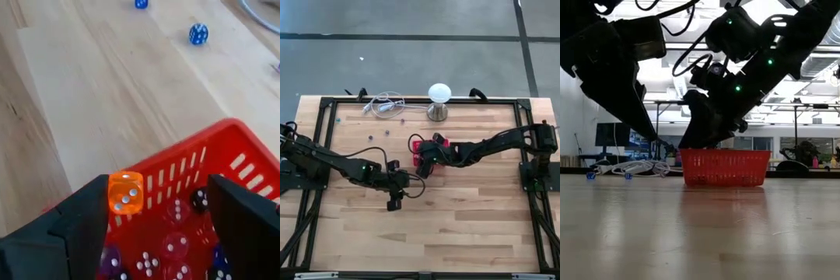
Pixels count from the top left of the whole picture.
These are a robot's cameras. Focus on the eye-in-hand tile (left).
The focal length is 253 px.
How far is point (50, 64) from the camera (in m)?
0.225
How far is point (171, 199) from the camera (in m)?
0.164
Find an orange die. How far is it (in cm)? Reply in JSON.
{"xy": [126, 193], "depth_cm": 9.9}
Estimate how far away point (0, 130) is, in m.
0.189
